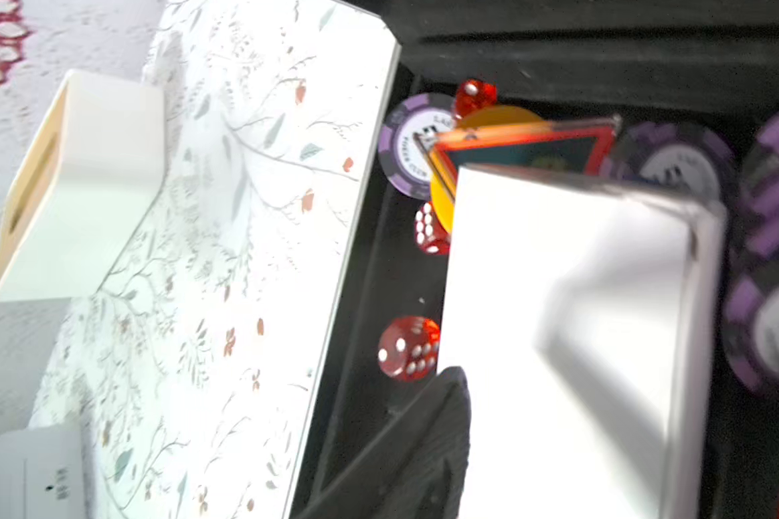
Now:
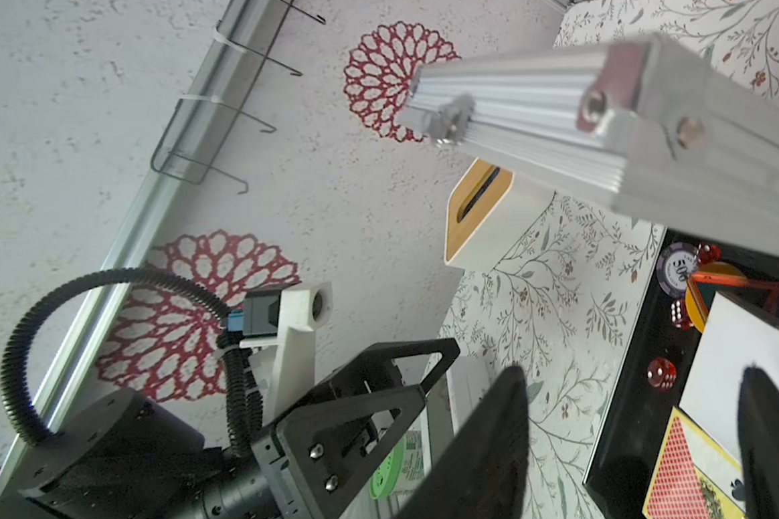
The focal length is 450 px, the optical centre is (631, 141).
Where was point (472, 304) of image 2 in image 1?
[76, 341]
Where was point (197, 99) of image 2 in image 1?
out of view
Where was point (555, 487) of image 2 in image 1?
out of view
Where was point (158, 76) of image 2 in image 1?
out of view
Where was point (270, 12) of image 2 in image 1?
out of view
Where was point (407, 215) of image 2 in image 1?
out of view
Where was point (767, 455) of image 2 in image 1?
on the gripper
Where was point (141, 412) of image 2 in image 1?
out of view
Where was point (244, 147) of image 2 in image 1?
out of view
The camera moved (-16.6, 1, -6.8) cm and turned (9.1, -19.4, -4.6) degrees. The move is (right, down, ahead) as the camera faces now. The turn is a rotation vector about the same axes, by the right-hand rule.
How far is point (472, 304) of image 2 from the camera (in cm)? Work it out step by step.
Same point in image 1: (76, 341)
Lens distortion: small, but non-square pixels can throw off triangulation
Estimated depth ≈ 64.4 cm
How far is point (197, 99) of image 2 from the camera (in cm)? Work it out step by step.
Same point in image 1: out of view, so can't triangulate
Estimated depth ≈ 54.1 cm
